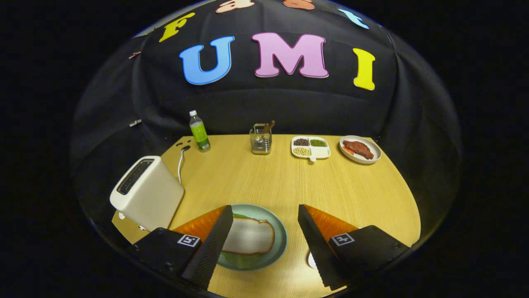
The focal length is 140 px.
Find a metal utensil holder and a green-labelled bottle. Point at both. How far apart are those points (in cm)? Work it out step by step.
Metal utensil holder: pixel (260, 140), depth ≈ 50.9 cm
Green-labelled bottle: pixel (199, 132), depth ≈ 53.6 cm
Gap in the image plane ≈ 27.7 cm
Depth gap = 53.6 - 50.9 = 2.7 cm
Straight-line distance = √(gap in the image plane² + depth gap²) = √(27.7² + 2.7²) = 27.8 cm
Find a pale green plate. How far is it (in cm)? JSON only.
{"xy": [282, 231], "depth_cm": 24.9}
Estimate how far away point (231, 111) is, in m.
0.659
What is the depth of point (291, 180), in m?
0.409
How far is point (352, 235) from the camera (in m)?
0.064
